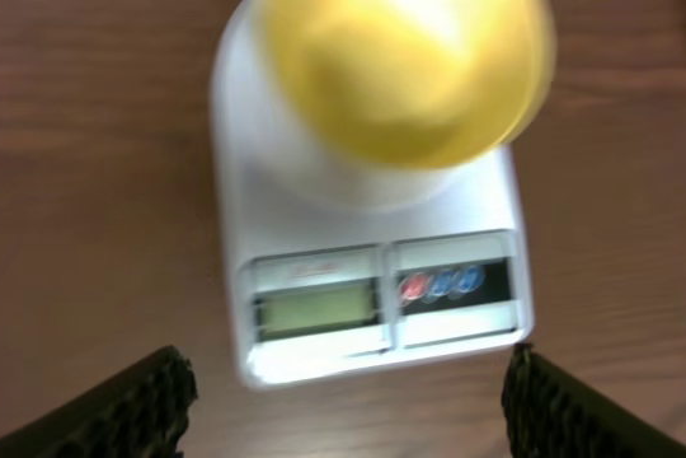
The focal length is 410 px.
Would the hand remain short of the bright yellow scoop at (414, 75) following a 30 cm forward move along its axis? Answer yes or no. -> No.
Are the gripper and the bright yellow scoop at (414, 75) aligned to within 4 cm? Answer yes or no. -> No.
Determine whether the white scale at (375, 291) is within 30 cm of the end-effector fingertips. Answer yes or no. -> Yes.
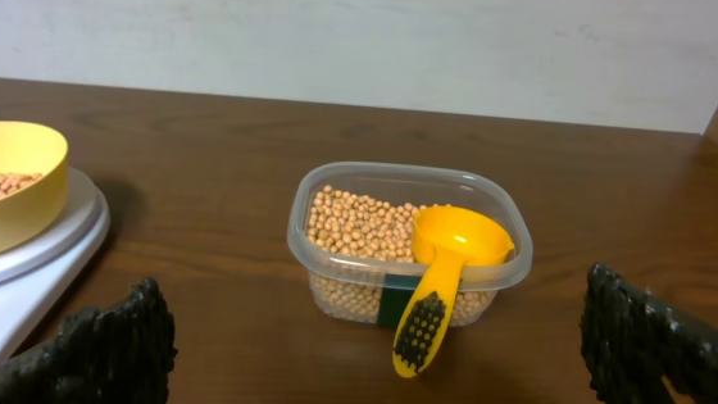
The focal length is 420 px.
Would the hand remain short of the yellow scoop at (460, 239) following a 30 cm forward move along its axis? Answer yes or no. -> No.
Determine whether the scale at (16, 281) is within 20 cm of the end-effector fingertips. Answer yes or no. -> No.
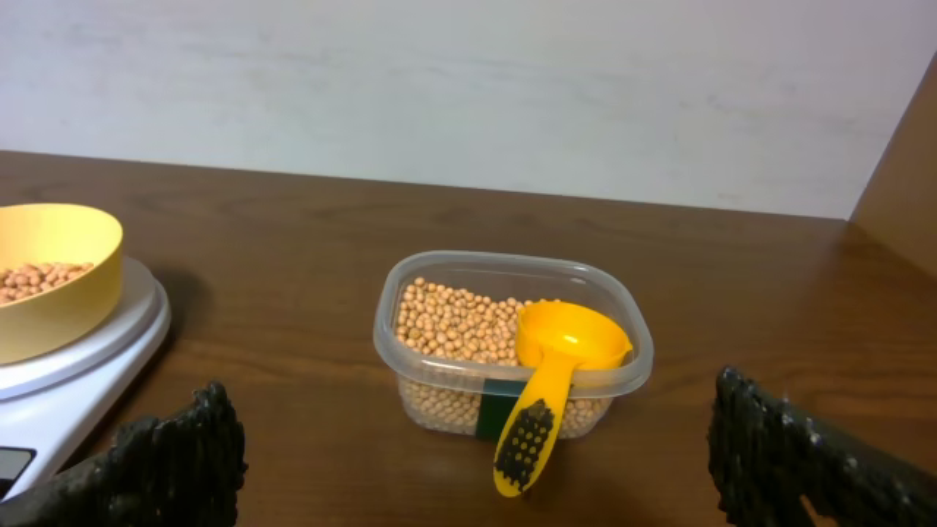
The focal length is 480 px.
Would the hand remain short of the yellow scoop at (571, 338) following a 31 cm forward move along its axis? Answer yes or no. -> No.
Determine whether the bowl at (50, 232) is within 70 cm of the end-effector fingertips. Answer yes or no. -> Yes.
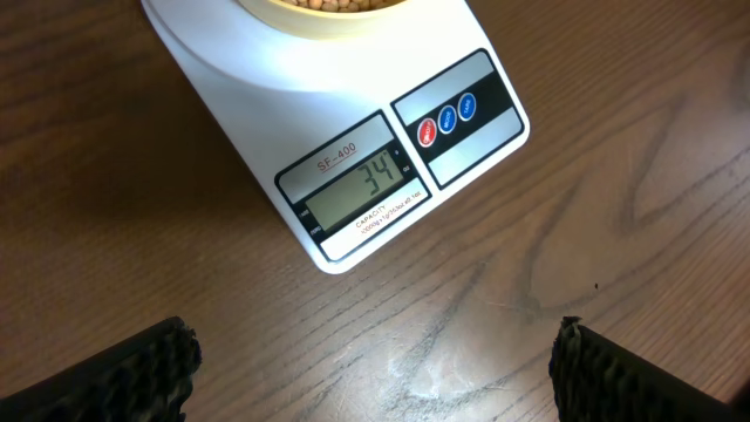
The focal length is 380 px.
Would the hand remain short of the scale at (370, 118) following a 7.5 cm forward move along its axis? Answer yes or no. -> Yes.
